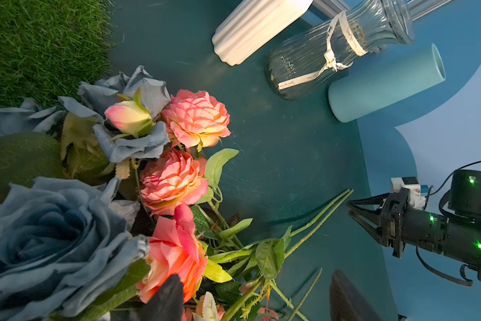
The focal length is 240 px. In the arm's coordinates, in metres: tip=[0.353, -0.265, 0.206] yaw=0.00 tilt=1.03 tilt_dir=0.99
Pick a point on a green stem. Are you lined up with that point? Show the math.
Green stem: at (302, 241)
Where the gripper would land if it went straight down: (153, 254)
Error right in the picture ~ 0.268 m
Error up in the picture ~ -0.003 m
Picture right, in the arm's axes = (cos(yaw), sin(yaw)) = (cos(0.00), sin(0.00)) = (1.000, 0.000)
Picture up, in the arm's axes = (-sin(yaw), cos(yaw)) = (0.000, 1.000)
Move = error right * picture right + error up * picture up = 0.268 * (1.000, 0.000) + (-0.003) * (0.000, 1.000) = (0.268, -0.003) m
Goal = tip + move = (0.353, -0.265) + (0.268, -0.003) = (0.621, -0.268) m
Distance to move = sqrt(0.268**2 + (-0.003)**2) = 0.268 m
Lined up (within 0.02 m)? 0.268 >= 0.02, so no
